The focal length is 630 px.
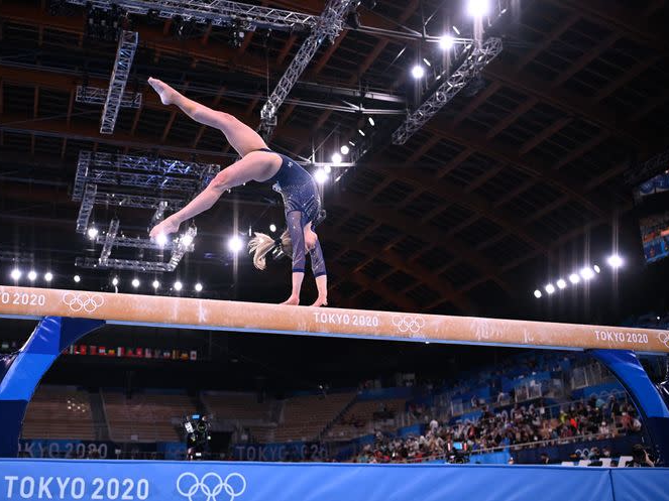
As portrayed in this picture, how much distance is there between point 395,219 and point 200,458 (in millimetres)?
12585

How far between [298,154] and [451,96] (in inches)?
298

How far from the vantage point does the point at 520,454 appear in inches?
632

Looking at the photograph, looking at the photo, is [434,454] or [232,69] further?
[434,454]

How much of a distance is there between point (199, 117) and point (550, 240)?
62.3ft

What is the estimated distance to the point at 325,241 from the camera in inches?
1015

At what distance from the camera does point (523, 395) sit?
2051cm

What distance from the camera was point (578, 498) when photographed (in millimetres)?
3832

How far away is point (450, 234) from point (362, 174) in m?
4.44

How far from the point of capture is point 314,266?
5.23 metres

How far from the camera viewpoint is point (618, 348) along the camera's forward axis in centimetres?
606

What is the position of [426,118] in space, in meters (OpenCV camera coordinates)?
(2.06, -2.97, 14.34)

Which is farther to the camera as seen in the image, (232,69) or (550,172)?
(550,172)

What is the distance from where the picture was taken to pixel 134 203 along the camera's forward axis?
693 inches

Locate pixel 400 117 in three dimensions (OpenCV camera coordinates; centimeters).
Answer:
(155, -315, 1508)

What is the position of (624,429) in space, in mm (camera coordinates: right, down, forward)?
(6388, 3968, 14280)

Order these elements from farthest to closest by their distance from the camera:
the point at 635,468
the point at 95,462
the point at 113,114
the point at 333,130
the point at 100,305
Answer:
the point at 333,130 → the point at 113,114 → the point at 100,305 → the point at 635,468 → the point at 95,462

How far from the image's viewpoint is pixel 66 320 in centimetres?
474

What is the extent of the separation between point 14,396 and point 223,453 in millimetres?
24491

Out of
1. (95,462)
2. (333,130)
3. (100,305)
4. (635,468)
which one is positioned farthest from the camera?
(333,130)

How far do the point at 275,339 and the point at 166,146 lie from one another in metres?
15.4

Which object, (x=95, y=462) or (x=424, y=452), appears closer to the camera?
(x=95, y=462)

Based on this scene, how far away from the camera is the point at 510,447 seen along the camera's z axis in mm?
16384
